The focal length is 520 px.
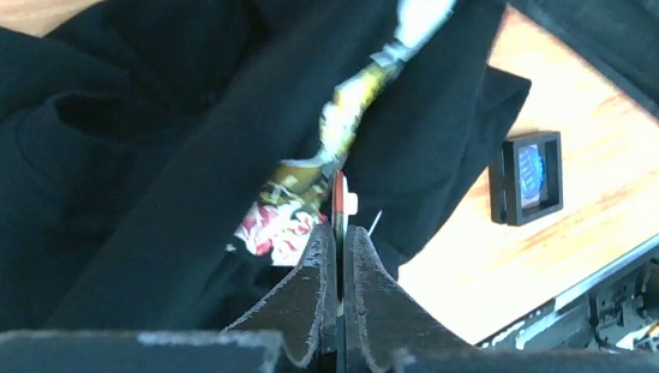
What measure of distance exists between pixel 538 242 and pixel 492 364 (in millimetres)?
464

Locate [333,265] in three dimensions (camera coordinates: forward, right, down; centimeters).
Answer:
(10.9, 0.1, 1.7)

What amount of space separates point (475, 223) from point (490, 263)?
40 millimetres

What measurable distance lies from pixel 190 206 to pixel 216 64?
0.343ft

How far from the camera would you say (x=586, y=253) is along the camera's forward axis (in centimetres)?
50.1

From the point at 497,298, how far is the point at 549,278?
0.231ft

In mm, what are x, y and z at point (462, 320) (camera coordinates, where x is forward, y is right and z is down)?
(418, 108, 109)

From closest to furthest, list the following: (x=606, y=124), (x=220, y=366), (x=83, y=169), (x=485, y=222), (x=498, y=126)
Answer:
(x=220, y=366) < (x=83, y=169) < (x=498, y=126) < (x=485, y=222) < (x=606, y=124)

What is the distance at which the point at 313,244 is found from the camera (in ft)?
0.405

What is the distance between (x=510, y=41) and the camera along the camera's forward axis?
417mm

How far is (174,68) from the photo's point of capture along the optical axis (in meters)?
0.275

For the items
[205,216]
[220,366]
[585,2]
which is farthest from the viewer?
[205,216]

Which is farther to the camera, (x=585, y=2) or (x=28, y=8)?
(x=28, y=8)

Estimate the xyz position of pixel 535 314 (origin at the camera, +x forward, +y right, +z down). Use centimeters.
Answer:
(46.9, 18.9, 11.7)

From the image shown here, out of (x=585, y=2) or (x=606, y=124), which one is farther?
(x=606, y=124)

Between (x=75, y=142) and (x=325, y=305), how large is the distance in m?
0.189

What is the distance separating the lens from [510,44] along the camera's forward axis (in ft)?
1.369

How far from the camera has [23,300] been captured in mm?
242

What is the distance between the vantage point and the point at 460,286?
41.3 centimetres

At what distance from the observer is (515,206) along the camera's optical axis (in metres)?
0.404

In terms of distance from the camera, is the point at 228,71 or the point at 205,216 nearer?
the point at 205,216

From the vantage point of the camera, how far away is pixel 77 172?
24.0 centimetres
